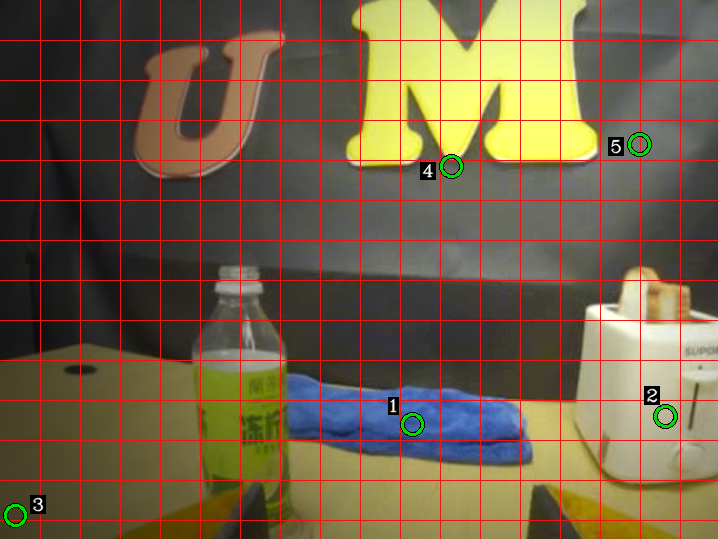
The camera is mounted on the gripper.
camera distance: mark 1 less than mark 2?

No

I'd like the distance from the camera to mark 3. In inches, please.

About 12 inches from the camera.

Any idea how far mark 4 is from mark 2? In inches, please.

It's about 18 inches.

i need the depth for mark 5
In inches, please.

It's 22 inches away.

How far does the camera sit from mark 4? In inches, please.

It's about 27 inches away.

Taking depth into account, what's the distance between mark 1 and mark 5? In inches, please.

Straight line: 18 inches.

